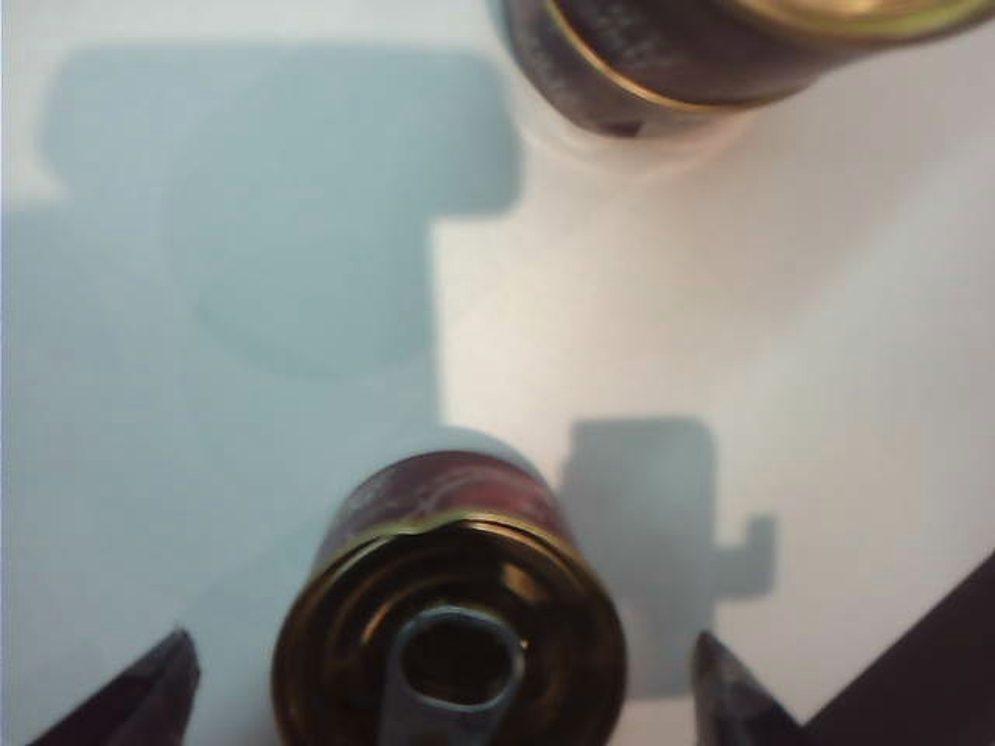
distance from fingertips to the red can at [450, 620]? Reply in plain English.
The distance from the fingertips to the red can at [450, 620] is 1.2 cm.
